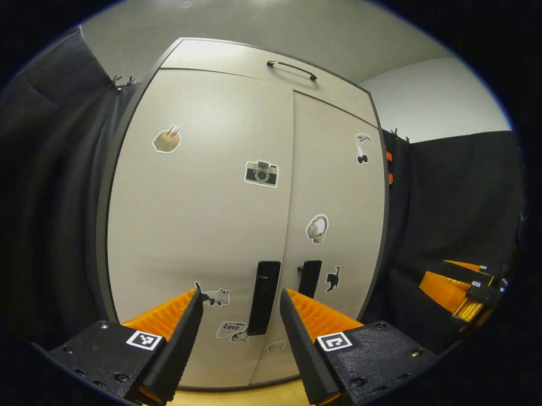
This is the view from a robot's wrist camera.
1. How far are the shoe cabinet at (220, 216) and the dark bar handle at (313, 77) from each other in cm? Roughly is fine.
37 centimetres.
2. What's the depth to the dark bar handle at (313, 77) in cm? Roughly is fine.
31 centimetres.
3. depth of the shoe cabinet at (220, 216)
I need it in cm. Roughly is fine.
22 centimetres.
